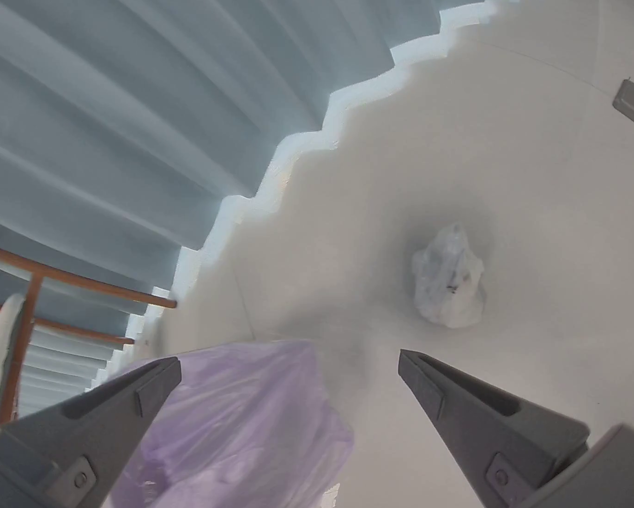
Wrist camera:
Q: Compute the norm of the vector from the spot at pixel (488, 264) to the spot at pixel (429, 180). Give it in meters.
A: 0.167 m
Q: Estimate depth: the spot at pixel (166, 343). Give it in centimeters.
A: 62.4 cm
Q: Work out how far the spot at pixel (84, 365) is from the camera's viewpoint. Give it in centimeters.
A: 67.1 cm
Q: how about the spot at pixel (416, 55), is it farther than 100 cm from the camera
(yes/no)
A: no
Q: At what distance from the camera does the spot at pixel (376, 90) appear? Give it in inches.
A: 20.5 in
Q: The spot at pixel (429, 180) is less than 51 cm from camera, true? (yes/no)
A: yes
